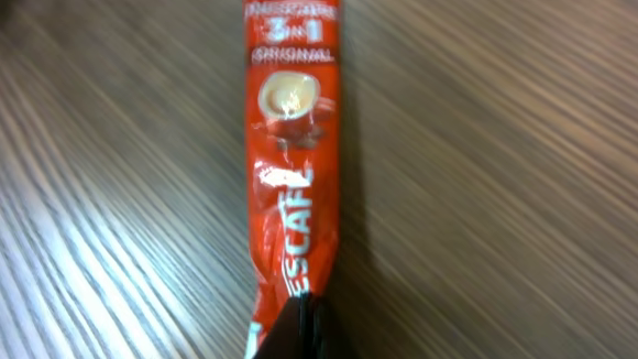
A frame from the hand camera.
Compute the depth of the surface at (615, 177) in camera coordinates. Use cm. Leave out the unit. 10.3
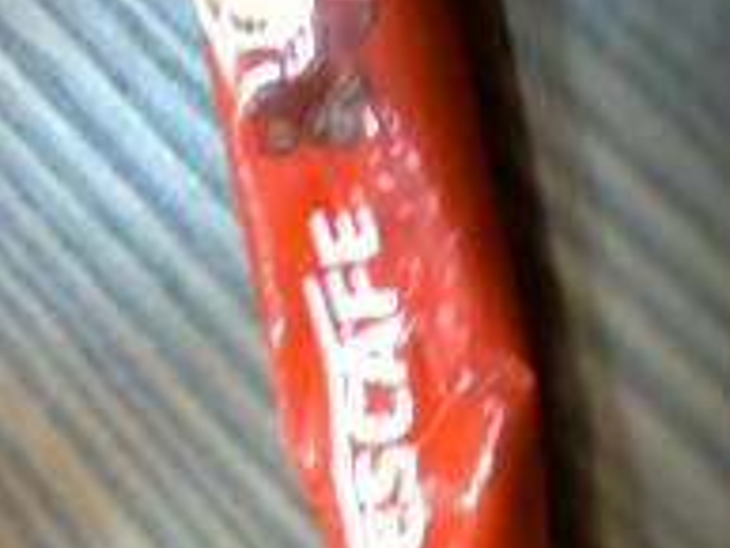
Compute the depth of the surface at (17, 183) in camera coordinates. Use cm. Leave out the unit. 17.4
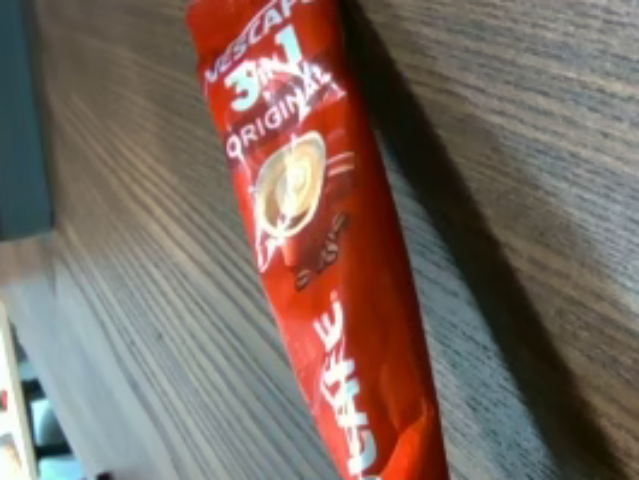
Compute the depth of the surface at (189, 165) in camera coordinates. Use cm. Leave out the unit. 23.0
